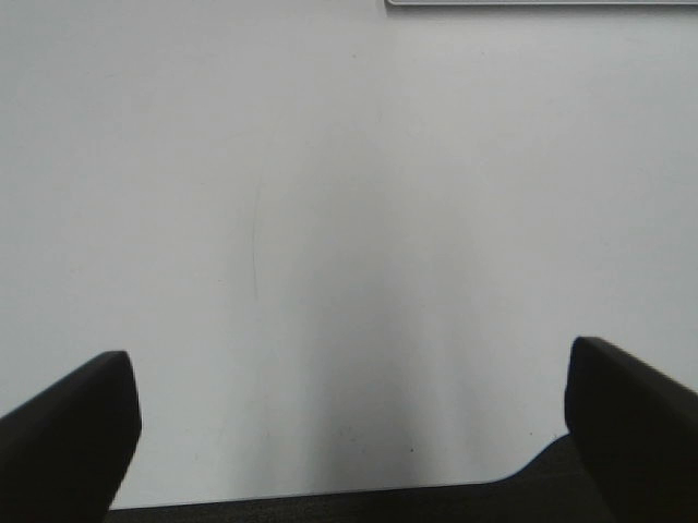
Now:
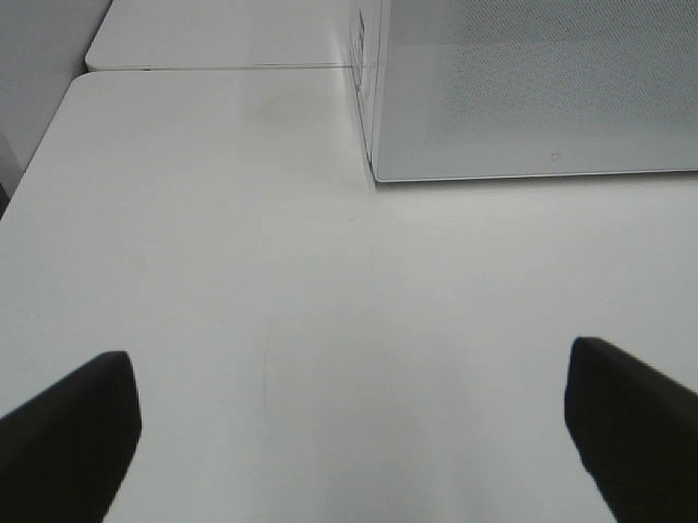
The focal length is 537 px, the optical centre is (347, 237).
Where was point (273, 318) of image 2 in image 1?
[258, 186]
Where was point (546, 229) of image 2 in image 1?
[585, 79]
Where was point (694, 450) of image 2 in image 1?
on the gripper
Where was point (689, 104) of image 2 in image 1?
out of view
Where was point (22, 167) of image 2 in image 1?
out of view
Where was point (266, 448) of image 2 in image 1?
[255, 335]
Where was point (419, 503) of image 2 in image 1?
[416, 395]
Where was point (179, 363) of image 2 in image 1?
[152, 237]
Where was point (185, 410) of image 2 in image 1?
[163, 291]
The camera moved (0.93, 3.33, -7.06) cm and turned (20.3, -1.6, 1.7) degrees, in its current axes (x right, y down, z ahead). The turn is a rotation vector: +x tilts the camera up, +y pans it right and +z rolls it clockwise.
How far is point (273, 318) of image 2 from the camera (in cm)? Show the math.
Same point in image 1: (258, 186)
Lens distortion: small
Corrected for the turn = (258, 186) rotated by (-20.3, 1.6, -1.7) degrees = (272, 382)
Shift in y = 382 - 318 = 64 px
Pixels from centre = 382 - 237 = 145 px
Depth = (focal length × move down - pixels from centre × move ahead) / shift = (537 × 3.33 - 145 × (-7.06)) / 64 = (1788.21 - (-1023.7)) / 64 = 2811.91 / 64 = 43.9 cm
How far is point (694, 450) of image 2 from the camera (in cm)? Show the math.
Same point in image 1: it moves with the camera, so can't triangulate
Estimated depth ≈ 8.1 cm
